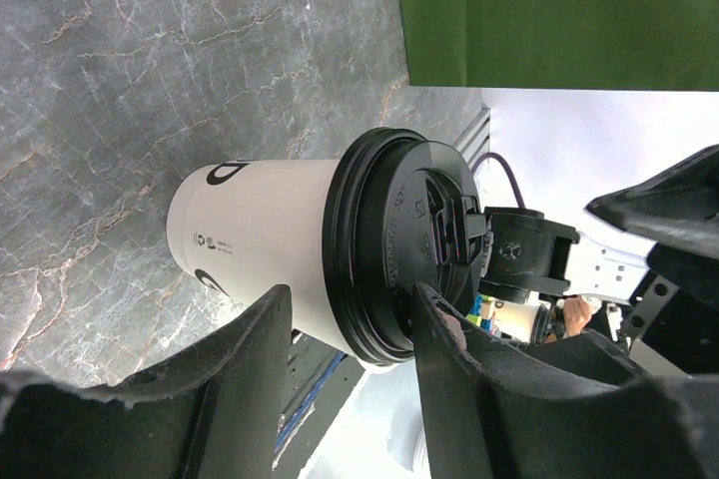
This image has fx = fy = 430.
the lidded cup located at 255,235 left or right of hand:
left
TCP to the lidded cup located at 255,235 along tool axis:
0.9in
